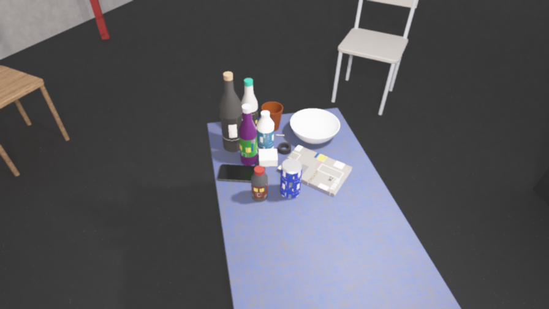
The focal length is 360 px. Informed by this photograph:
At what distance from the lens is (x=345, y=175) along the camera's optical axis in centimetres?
121.3

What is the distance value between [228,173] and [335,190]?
363mm

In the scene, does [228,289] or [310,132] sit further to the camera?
[228,289]

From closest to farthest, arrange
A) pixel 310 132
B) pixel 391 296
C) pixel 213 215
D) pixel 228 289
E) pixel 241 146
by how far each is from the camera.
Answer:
pixel 391 296
pixel 241 146
pixel 310 132
pixel 228 289
pixel 213 215

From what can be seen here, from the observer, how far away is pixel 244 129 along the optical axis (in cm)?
115.9

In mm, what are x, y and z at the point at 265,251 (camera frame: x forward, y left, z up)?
(1005, 27, -272)

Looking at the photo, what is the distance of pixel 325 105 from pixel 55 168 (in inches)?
76.39

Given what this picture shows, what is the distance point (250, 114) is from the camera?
3.734ft

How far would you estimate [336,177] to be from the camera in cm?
120.3

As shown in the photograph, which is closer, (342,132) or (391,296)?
(391,296)

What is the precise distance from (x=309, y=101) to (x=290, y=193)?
72.21 inches

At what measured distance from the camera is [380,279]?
94.6cm

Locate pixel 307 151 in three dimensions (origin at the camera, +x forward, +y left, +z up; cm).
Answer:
(129.7, -12.1, 1.0)

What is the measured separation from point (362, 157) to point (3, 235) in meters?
1.889

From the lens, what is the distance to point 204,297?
65.09 inches

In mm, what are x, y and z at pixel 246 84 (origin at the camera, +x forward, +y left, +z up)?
(1240, 99, 242)

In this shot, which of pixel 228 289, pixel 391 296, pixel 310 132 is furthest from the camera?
pixel 228 289

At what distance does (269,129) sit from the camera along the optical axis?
1.240 metres

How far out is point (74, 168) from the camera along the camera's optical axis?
2.258 m

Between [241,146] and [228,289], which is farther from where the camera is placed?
[228,289]

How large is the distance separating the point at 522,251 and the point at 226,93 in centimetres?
176.0

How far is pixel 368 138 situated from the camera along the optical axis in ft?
8.307

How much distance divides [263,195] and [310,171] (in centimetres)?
20.2
